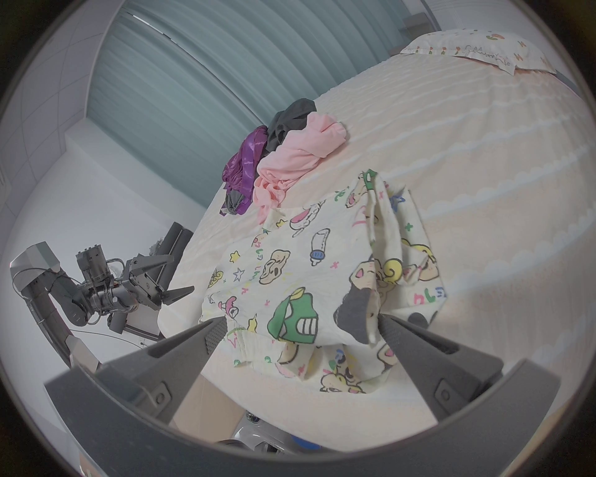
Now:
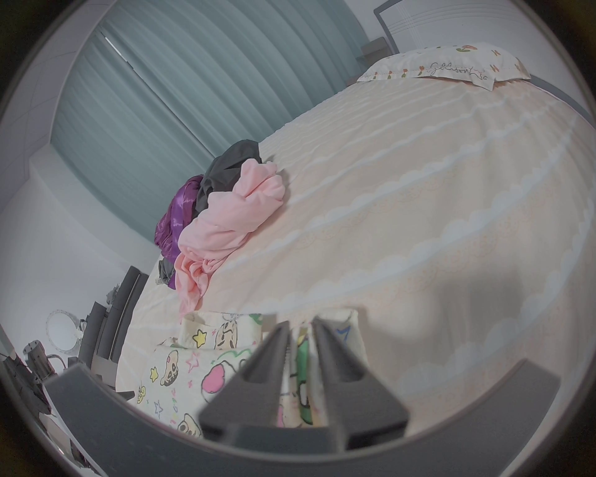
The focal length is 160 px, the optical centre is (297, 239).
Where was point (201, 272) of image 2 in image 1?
[278, 188]
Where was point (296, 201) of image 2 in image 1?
[356, 139]
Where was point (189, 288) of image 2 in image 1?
[270, 197]
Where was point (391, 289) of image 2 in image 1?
[420, 170]
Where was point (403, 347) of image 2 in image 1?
[428, 192]
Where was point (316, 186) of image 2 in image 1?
[370, 130]
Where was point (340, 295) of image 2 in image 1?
[391, 176]
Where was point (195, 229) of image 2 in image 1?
[276, 155]
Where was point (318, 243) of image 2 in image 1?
[375, 157]
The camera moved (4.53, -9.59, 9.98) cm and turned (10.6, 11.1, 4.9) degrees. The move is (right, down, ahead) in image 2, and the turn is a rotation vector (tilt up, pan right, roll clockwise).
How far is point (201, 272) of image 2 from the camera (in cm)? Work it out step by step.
Match in image 1: (278, 188)
Lens distortion: too large to triangulate
Depth by eye ≈ 24.8 cm
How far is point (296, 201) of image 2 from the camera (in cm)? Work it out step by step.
Match in image 1: (356, 139)
Lens distortion: too large to triangulate
Depth by eye ≈ 23.0 cm
